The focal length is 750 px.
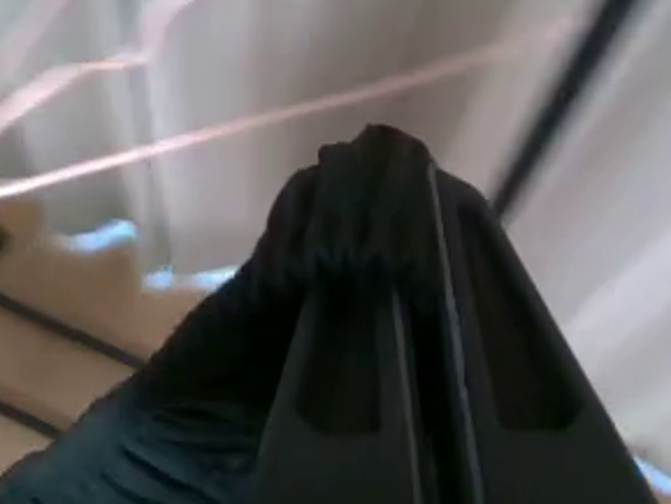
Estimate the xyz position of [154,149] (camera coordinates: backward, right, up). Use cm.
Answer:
(-105.1, -25.0, 14.2)

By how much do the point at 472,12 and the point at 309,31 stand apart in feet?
0.611

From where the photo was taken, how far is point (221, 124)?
102.2 cm

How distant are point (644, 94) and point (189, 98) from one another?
54.7 centimetres

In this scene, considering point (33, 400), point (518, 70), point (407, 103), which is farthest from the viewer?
point (33, 400)

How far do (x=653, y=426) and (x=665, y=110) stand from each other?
26.51 inches

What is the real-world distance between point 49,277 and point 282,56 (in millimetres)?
795

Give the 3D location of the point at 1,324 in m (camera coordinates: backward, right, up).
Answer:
(-1.366, -0.595, -0.127)

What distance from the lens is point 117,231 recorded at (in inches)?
57.38

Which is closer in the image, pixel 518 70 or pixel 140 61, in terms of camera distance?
pixel 518 70

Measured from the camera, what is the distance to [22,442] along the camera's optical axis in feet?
4.151

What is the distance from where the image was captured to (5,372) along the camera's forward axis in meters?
1.327

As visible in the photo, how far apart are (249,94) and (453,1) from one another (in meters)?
0.343

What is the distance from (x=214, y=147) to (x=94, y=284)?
0.504 metres

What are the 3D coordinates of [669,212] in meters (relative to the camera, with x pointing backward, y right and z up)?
(-0.789, 0.352, 0.042)

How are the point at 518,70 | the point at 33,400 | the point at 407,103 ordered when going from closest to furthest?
the point at 518,70 → the point at 407,103 → the point at 33,400

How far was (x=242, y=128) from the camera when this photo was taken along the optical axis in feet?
3.394

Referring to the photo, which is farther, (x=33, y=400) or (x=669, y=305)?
(x=33, y=400)

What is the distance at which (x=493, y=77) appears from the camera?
738 mm

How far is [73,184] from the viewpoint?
129.8cm

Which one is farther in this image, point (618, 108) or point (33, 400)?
point (33, 400)

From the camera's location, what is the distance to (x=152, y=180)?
3.675 feet

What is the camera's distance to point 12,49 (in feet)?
3.304
